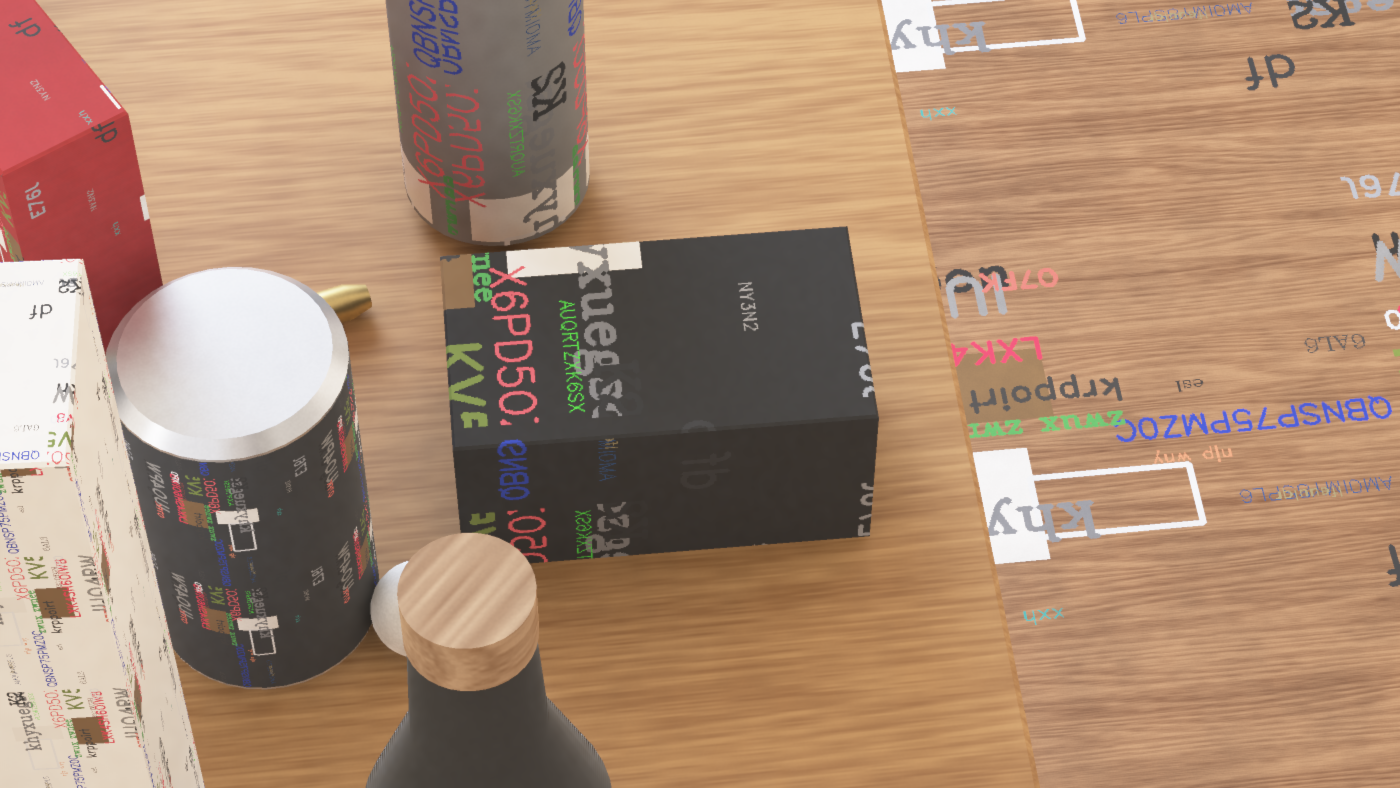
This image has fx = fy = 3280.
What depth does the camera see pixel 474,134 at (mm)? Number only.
1015
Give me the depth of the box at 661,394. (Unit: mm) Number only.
952
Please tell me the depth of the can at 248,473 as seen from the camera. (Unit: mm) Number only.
874
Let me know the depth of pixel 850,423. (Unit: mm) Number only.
948
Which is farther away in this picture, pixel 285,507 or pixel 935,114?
pixel 935,114
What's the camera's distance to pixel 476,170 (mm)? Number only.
1028
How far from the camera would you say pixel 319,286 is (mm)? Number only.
1055
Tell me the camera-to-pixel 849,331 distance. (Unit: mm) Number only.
966
